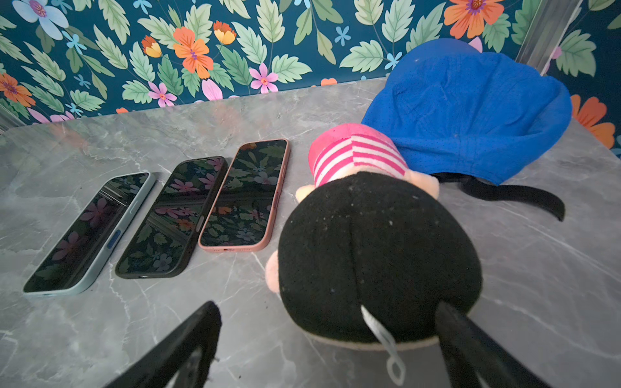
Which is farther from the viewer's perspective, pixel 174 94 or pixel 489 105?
pixel 174 94

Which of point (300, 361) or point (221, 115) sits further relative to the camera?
point (221, 115)

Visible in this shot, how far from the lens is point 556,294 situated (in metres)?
0.150

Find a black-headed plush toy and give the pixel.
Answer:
[376, 255]

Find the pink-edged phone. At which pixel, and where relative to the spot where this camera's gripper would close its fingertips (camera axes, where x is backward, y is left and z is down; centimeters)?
[245, 195], offset (-15.5, 8.8, -4.3)

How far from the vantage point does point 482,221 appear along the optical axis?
7.53 inches

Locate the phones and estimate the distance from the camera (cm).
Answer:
(175, 215), 24.6 cm

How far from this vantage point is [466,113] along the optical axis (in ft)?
0.800

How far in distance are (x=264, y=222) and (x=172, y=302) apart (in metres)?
0.102

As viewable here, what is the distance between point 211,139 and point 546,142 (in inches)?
16.48

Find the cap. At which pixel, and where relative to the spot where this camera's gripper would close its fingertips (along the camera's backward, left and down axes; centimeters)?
(470, 107), offset (-15.0, -16.6, -13.6)

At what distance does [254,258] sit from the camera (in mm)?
208

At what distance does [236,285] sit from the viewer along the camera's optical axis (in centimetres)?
19.4

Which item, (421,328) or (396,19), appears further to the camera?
(396,19)

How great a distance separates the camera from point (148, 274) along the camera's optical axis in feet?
0.679

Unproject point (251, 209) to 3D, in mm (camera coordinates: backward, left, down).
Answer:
(-234, 77, 21)

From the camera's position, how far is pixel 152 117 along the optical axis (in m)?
0.440

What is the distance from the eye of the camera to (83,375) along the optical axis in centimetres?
16.9

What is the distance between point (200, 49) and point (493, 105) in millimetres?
468

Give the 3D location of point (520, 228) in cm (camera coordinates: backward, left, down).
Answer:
(-18.2, -16.5, 3.1)

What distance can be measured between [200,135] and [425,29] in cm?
39.8
